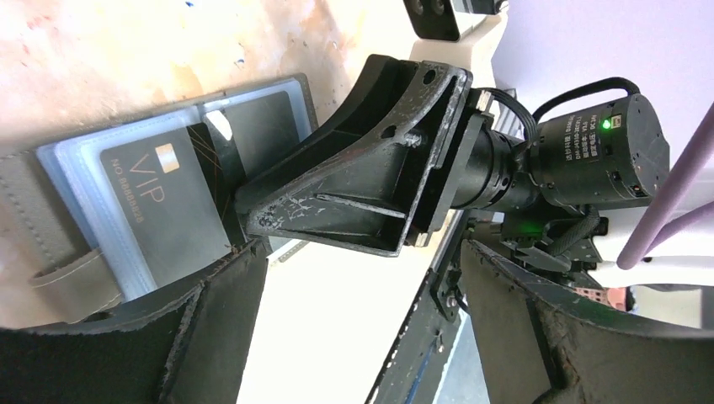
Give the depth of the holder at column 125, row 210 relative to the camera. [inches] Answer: 5.5 in or so.
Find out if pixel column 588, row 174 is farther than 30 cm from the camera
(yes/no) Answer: no
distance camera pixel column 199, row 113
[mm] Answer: Looks like 164 mm.
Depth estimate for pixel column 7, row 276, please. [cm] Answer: Estimated at 12.6 cm.
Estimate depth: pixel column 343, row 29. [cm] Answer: 26.2 cm.
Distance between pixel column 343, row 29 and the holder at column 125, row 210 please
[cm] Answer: Approximately 19.3 cm.
